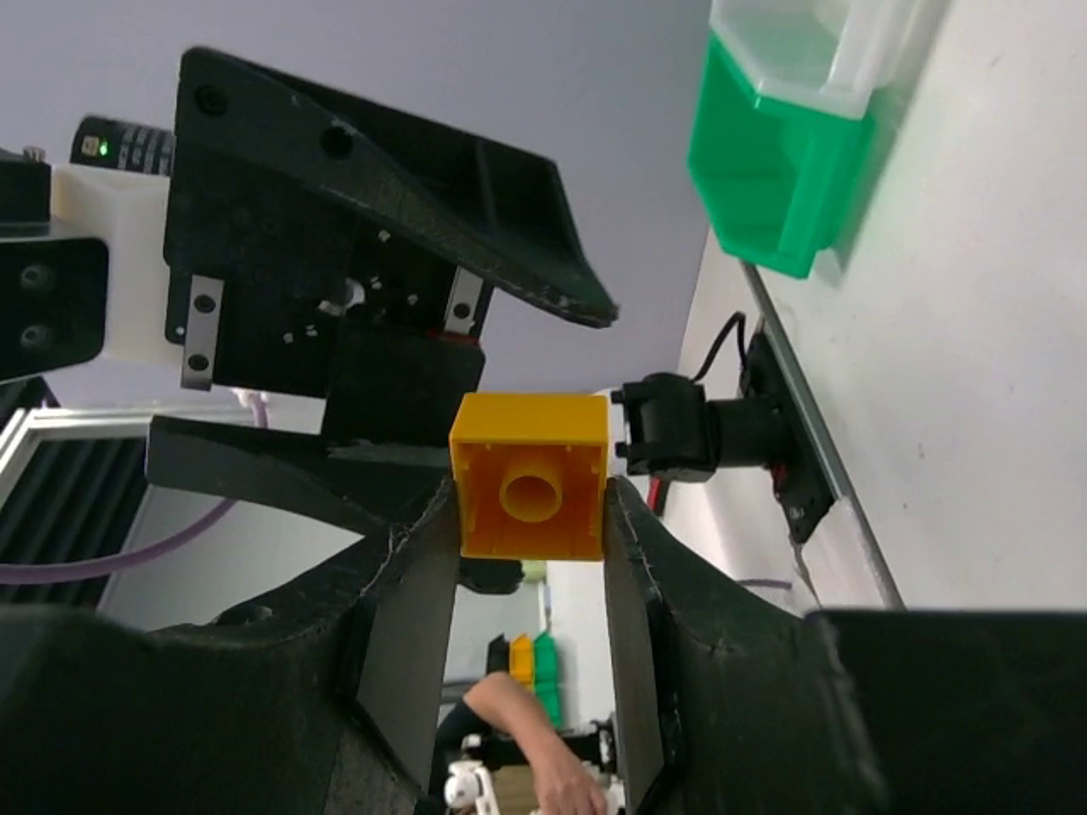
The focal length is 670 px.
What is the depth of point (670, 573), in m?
0.088
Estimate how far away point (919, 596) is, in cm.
40.7
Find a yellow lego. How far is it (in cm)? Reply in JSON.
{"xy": [530, 450], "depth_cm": 13.5}
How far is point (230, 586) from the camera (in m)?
2.624
